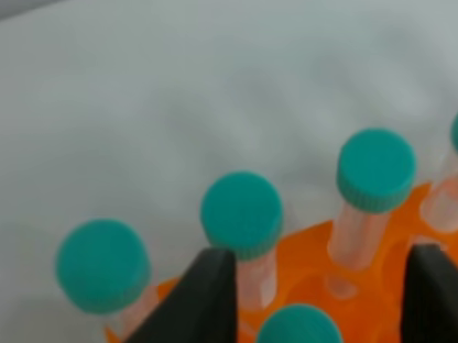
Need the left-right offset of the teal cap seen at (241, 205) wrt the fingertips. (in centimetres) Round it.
Close to 2 centimetres left.
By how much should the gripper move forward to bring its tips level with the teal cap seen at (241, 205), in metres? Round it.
Roughly 0.03 metres.
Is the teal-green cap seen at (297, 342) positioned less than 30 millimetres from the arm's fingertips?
yes
